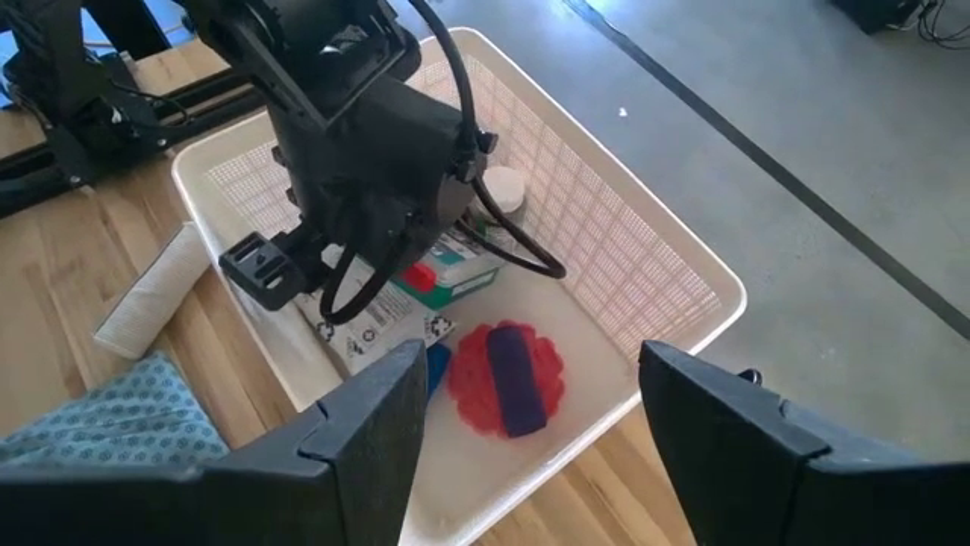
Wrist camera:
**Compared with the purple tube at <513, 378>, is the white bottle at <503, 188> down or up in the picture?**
Up.

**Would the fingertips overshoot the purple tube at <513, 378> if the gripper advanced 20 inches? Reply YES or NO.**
YES.

